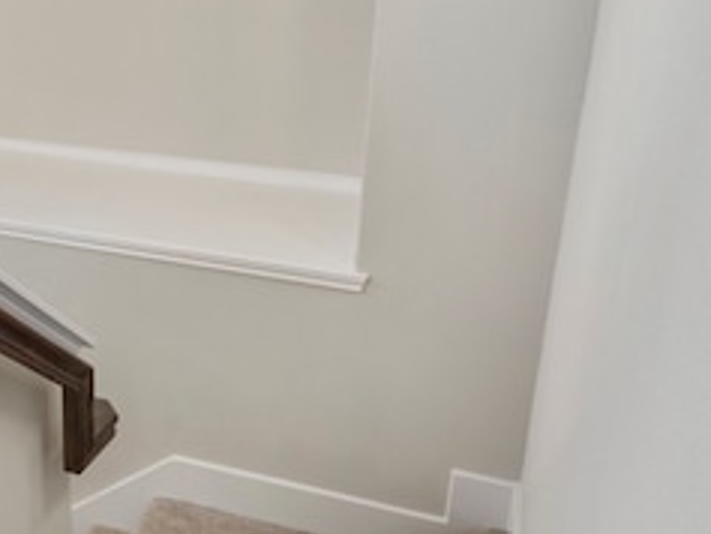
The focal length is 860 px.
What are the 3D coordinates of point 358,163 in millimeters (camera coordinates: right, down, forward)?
(-10, -389, 3255)

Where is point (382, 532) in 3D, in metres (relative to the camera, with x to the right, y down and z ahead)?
(0.06, 0.82, 2.82)

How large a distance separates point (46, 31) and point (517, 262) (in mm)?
2078

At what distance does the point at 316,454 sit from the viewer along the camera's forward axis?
109 inches

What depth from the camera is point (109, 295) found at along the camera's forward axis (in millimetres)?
2691

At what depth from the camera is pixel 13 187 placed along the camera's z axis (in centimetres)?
308

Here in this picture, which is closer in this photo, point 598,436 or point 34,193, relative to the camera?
point 598,436

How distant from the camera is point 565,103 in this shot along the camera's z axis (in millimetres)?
2212

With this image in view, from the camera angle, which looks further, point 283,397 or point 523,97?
point 283,397

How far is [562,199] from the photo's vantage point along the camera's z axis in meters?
2.30

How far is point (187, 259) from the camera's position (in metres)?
2.59

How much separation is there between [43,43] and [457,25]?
6.16 ft

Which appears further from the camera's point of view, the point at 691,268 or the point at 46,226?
the point at 46,226

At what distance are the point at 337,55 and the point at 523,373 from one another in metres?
1.30

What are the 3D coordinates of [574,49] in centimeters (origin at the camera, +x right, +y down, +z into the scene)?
(49, -52, 216)

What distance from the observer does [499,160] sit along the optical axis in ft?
7.56

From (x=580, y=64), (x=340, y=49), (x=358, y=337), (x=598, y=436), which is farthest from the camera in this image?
(x=340, y=49)

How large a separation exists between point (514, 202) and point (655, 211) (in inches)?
47.3

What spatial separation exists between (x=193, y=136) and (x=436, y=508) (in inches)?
63.3

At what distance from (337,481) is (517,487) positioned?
20.8 inches

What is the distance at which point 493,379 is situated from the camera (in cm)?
255

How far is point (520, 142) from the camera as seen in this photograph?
2.27m

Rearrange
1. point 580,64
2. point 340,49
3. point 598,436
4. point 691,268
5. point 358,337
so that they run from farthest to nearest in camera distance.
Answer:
point 340,49 > point 358,337 > point 580,64 > point 598,436 > point 691,268
